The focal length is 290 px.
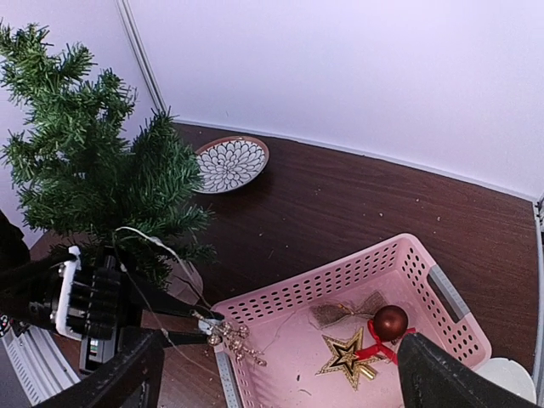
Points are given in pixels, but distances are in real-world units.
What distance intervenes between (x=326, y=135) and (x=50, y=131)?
60.3cm

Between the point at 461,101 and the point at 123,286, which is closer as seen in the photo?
the point at 123,286

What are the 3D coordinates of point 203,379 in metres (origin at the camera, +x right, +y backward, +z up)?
(-0.103, -0.348, -0.252)

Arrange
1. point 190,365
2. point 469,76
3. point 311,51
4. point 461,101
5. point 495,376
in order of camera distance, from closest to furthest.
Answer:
point 495,376 < point 190,365 < point 469,76 < point 461,101 < point 311,51

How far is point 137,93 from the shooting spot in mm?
870

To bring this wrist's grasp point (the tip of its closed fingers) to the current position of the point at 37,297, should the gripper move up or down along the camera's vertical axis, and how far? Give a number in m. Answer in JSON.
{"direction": "down", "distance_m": 0.019}

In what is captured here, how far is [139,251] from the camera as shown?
0.283 metres

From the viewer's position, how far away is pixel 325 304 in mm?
400

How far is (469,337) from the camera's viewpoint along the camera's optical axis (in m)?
0.265

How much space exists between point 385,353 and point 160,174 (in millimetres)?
366

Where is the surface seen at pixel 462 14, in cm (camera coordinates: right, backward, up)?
(32.0, -34.9, 32.1)

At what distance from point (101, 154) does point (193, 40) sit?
23.81 inches

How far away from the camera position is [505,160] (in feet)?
1.545

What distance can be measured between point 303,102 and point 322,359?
55.2 centimetres

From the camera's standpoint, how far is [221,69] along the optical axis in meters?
0.718

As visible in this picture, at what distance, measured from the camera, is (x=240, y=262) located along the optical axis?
488mm

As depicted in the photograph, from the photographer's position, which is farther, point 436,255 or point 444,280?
point 436,255

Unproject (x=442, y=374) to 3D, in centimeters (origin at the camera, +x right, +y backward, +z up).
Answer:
(4.6, -6.1, -4.8)

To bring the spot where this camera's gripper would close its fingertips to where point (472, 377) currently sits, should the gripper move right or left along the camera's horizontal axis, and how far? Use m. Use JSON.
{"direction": "right", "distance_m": 0.052}

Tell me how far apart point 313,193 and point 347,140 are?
190 millimetres

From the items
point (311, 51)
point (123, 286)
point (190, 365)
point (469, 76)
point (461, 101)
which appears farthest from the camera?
point (311, 51)

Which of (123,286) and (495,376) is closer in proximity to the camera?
(123,286)

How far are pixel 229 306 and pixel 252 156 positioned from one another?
404mm

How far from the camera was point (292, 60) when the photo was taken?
0.600 m

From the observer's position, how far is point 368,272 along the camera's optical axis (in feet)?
1.306

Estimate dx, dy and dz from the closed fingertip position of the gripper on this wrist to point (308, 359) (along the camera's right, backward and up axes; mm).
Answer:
(43, -258, -158)

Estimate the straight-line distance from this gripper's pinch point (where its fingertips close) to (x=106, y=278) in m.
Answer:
0.086
